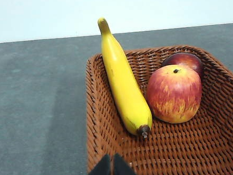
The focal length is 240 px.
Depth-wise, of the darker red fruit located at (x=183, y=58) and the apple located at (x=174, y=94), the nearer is the apple.
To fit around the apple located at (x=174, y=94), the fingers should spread 70 mm.
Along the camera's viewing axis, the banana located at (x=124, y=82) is 326 mm out.
